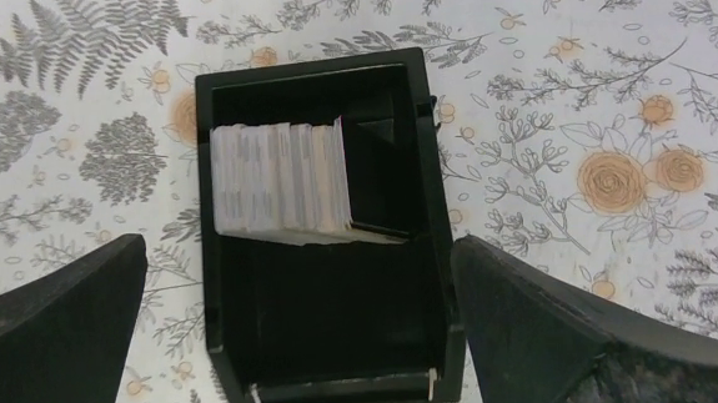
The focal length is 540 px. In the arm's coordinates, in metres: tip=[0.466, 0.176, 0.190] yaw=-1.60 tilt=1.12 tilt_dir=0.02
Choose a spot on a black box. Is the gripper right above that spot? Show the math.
Black box: pixel (329, 374)
Spot straight below the gripper: (335, 284)
Error right in the image ≈ -0.003 m
Error up in the image ≈ -0.048 m
Image right, in the arm's axes = (cos(yaw), sin(yaw)) = (cos(-1.60), sin(-1.60)) = (-0.029, -1.000)
Image up, in the arm's axes = (-sin(yaw), cos(yaw)) = (1.000, -0.029)
Move = error right × image right + error up × image up = -0.003 × (-0.029, -1.000) + (-0.048) × (1.000, -0.029) = (-0.048, 0.004) m
New position = tip + move = (0.466, 0.176) + (-0.048, 0.004) = (0.418, 0.180) m
Length of the move = √((-0.048)² + 0.004²) = 0.048 m
Lined up (within 0.02 m)? 0.048 ≥ 0.02, so no
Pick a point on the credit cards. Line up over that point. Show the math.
Credit cards: pixel (281, 181)
Spot straight below the gripper: (335, 284)
Error right in the image ≈ -0.021 m
Error up in the image ≈ 0.045 m
Image right, in the arm's axes = (cos(yaw), sin(yaw)) = (cos(-1.60), sin(-1.60)) = (-0.029, -1.000)
Image up, in the arm's axes = (-sin(yaw), cos(yaw)) = (1.000, -0.029)
Move = error right × image right + error up × image up = -0.021 × (-0.029, -1.000) + 0.045 × (1.000, -0.029) = (0.046, 0.020) m
New position = tip + move = (0.466, 0.176) + (0.046, 0.020) = (0.512, 0.196) m
Length of the move = √(0.046² + 0.020²) = 0.050 m
Already lined up (within 0.02 m)? 0.050 ≥ 0.02, so no
